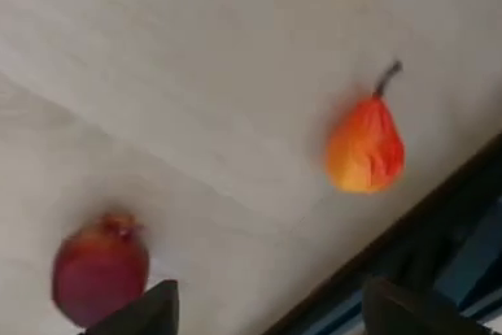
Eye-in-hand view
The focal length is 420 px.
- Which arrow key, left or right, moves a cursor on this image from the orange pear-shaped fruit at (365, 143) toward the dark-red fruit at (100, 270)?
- left
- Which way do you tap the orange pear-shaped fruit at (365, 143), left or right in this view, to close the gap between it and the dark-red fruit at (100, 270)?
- left
